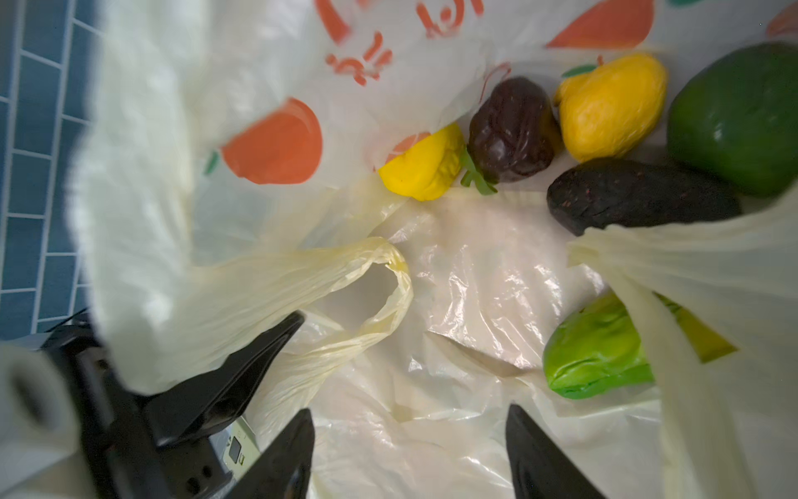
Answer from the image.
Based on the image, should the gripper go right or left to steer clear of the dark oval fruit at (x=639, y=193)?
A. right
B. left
B

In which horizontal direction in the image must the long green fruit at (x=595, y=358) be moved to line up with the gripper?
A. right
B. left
B

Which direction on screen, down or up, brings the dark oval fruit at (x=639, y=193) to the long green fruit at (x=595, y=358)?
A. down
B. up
A

